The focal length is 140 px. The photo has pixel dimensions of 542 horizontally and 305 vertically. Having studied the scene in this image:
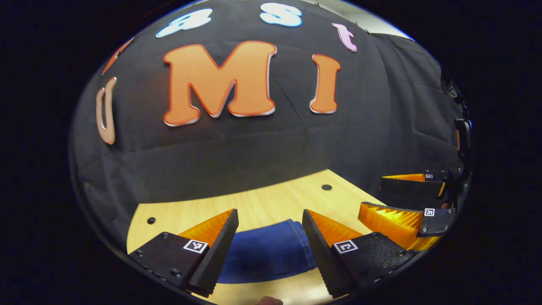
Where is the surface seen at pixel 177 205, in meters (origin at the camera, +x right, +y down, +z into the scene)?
(-0.396, 0.244, 0.437)

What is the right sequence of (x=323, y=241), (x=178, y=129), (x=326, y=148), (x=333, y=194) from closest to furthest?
(x=323, y=241) < (x=178, y=129) < (x=333, y=194) < (x=326, y=148)

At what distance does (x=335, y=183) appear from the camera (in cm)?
58.1

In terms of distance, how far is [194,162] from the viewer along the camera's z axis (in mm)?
466

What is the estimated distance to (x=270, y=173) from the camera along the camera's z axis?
23.00 inches

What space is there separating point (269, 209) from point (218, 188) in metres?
0.25

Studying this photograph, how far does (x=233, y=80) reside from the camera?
357 mm

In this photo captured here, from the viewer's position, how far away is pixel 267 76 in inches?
14.72

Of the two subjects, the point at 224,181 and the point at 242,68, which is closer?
the point at 242,68

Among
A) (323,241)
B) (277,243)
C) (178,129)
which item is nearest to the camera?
(323,241)

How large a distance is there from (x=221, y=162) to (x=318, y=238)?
48.1 cm

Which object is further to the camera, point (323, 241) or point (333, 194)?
point (333, 194)

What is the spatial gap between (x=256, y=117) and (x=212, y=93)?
176 millimetres

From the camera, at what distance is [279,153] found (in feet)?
1.84

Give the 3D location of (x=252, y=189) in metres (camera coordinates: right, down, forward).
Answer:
(-0.083, 0.177, 0.588)

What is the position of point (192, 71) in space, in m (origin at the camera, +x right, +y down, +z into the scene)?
(-0.243, -0.294, 0.290)

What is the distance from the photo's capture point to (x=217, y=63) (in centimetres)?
31.0

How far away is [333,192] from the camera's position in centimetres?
50.7

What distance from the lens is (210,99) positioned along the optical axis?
1.201ft

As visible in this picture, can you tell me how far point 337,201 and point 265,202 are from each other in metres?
0.28

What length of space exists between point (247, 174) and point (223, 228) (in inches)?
18.13

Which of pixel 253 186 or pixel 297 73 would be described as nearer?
pixel 297 73

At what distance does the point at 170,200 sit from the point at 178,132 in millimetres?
365
